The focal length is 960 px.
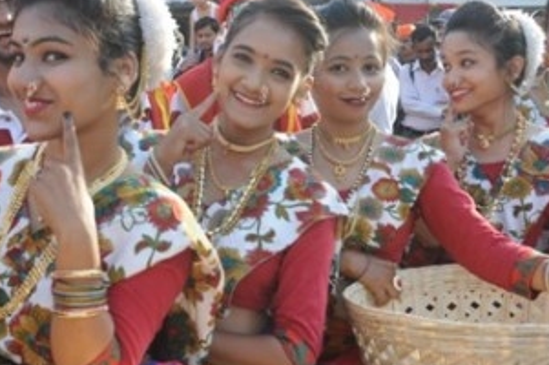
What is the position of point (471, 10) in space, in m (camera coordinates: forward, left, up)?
(2.89, -0.56, 0.50)

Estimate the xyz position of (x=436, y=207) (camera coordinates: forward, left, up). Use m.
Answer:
(2.42, -0.40, -0.06)

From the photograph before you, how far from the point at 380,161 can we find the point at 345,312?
396 mm

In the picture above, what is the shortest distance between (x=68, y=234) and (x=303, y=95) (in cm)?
98

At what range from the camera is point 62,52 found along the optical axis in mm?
1765

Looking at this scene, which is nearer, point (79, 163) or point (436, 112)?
point (79, 163)

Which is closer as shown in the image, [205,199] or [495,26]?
[205,199]

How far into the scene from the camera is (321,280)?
6.61ft

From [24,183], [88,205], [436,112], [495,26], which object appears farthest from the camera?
[436,112]

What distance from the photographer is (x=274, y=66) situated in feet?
7.16

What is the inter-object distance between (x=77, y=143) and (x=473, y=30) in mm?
1464

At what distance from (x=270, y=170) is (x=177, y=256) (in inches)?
19.3

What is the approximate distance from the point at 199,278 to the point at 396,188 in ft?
2.59

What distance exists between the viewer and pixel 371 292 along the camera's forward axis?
7.65 feet

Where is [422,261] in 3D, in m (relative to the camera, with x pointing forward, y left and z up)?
(2.81, -0.42, -0.23)

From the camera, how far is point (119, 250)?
169 cm

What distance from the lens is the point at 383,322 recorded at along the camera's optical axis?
2.05 m

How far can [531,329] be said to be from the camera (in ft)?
6.26

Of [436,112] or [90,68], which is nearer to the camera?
[90,68]

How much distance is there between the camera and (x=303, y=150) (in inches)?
96.0

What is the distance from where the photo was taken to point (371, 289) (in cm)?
232

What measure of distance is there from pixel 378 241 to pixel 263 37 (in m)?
0.59

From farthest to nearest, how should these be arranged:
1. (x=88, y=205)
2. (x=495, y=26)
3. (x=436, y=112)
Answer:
(x=436, y=112) > (x=495, y=26) > (x=88, y=205)
